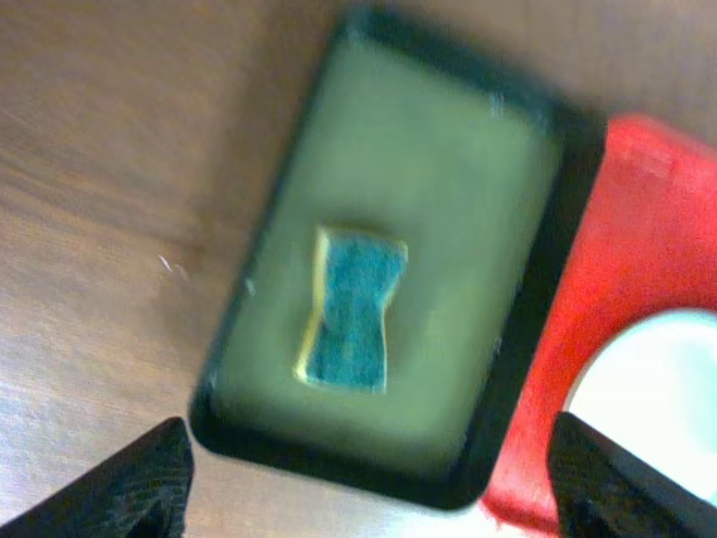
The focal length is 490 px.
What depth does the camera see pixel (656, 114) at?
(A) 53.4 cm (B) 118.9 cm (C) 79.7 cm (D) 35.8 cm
D

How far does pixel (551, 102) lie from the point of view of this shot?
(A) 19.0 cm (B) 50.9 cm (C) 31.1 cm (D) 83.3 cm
C

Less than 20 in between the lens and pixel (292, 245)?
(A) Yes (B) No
A

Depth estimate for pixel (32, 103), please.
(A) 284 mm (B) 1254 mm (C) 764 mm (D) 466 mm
A

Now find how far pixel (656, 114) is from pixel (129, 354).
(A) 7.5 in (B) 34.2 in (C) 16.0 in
C

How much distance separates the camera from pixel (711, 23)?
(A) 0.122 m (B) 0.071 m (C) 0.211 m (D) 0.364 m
D

